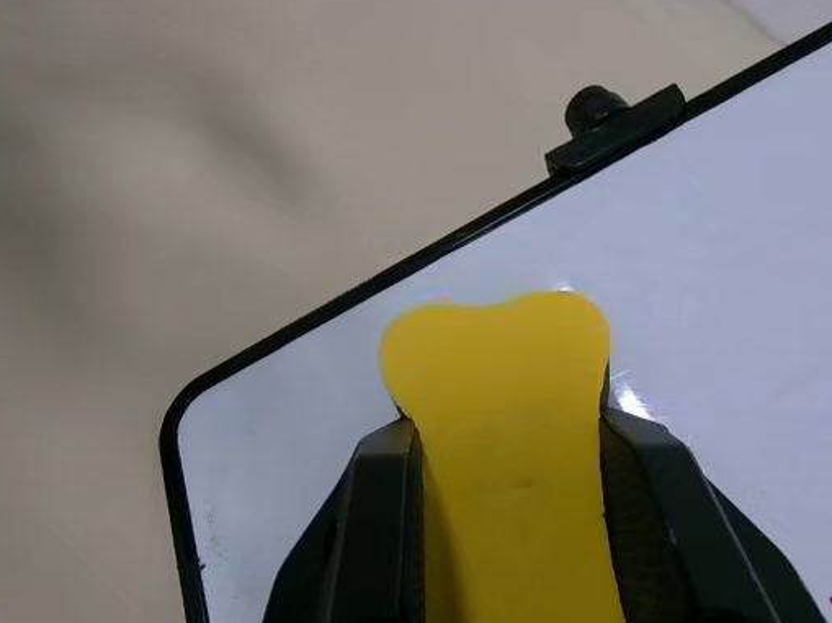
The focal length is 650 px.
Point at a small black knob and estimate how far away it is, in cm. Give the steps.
Pixel: (592, 103)
Edges: (566, 121), (614, 93)
Size in pixels = sqrt((614 - 566)^2 + (121 - 93)^2) = 56 px
Real size ≈ 1.2 cm
Depth = focal length * real size / size in pixels = 650 * 1.2 / 56 = 13.9 cm
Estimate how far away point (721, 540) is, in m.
0.07
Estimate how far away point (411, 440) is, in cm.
9.0
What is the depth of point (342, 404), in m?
0.13
